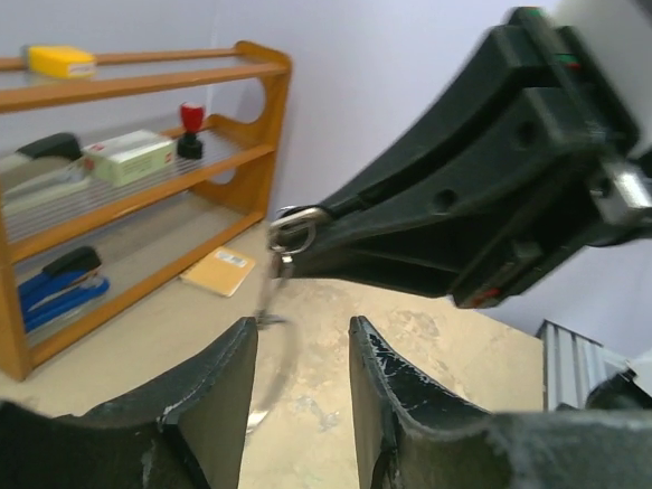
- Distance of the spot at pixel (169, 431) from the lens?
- 2.4 in
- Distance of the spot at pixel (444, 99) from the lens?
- 6.0 in
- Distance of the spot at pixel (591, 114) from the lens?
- 4.7 in
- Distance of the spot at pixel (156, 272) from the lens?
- 24.4 in
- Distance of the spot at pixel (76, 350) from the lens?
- 19.7 in
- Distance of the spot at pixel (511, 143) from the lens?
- 5.0 in
